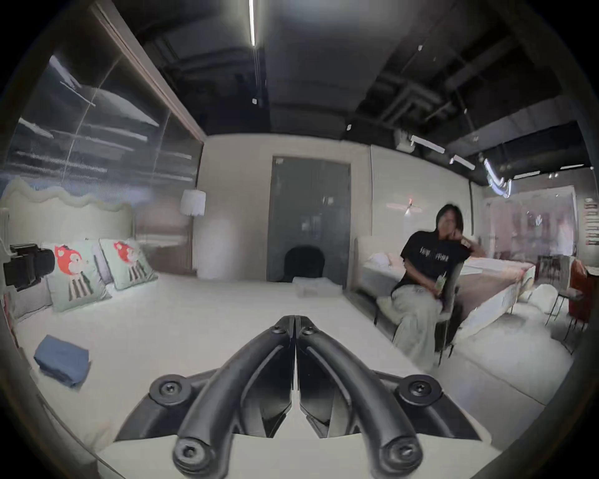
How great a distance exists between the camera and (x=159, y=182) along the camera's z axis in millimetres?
1753

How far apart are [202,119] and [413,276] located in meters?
4.415

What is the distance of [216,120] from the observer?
9.340 ft

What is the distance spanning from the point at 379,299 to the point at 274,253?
2051 mm

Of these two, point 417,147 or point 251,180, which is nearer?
point 251,180

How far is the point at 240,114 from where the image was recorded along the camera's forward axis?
113.16 inches

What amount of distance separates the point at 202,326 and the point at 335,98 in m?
2.813

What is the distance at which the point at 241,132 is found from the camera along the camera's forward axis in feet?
9.475

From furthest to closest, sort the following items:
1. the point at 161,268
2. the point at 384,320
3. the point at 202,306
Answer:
the point at 161,268, the point at 384,320, the point at 202,306

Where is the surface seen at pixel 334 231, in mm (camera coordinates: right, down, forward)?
(619, -167, 3111)

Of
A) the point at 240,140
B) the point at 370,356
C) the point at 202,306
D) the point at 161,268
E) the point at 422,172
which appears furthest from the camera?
the point at 422,172

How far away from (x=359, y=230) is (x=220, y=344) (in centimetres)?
302.9

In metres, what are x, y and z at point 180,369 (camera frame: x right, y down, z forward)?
(-0.337, 0.365, 0.339)

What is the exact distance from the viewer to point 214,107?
2816 millimetres

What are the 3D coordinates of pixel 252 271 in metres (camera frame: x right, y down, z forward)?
(-0.801, 0.530, 2.945)

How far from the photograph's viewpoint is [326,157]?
305.7cm

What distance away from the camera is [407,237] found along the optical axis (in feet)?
10.563

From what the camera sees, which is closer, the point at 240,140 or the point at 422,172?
the point at 240,140

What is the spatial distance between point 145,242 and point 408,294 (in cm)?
255.7

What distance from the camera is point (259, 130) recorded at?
2911 mm

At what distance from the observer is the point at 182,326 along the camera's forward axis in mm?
566

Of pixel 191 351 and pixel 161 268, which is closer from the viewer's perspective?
pixel 191 351

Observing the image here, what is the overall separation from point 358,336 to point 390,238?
294.8 centimetres
